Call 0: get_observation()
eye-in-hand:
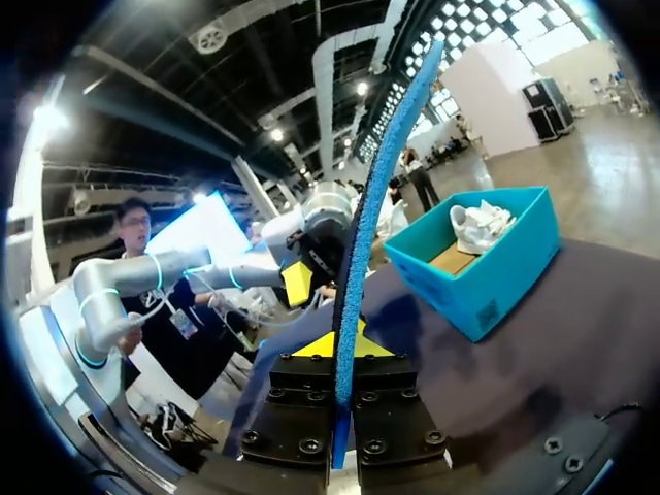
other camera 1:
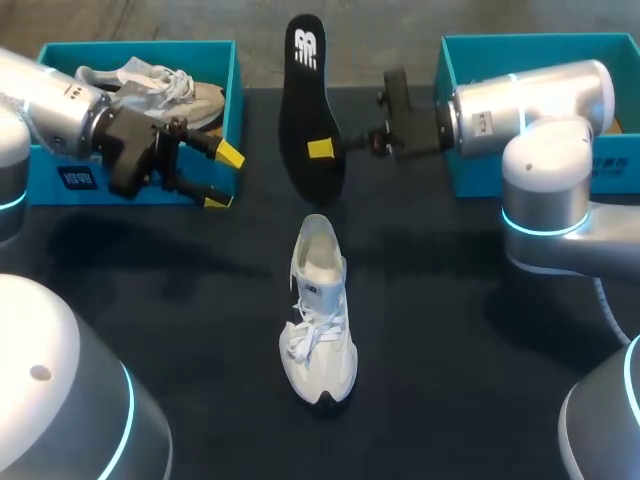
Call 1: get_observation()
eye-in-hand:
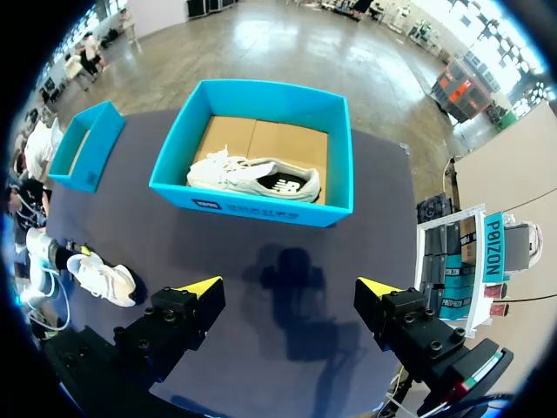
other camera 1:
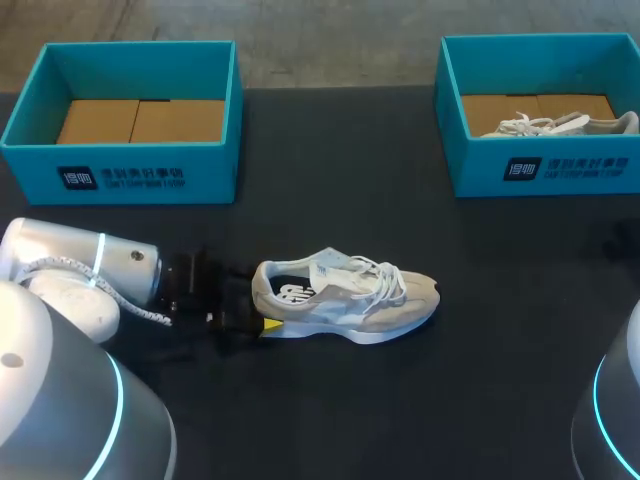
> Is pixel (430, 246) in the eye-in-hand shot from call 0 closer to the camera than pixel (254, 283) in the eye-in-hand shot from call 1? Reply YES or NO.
NO
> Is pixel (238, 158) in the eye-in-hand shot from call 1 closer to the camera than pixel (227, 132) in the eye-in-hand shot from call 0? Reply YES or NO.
YES
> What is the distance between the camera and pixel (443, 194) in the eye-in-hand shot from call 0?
4.04 metres
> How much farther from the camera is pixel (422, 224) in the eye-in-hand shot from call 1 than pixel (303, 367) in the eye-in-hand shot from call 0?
1.16 metres
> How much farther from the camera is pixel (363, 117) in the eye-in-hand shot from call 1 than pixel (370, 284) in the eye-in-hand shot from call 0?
0.81 metres
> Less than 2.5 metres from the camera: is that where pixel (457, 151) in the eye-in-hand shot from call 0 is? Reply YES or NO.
NO
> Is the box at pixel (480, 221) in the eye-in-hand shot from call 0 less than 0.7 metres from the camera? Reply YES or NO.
YES
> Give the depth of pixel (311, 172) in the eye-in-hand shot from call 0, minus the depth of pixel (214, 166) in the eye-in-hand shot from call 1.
6.82 metres
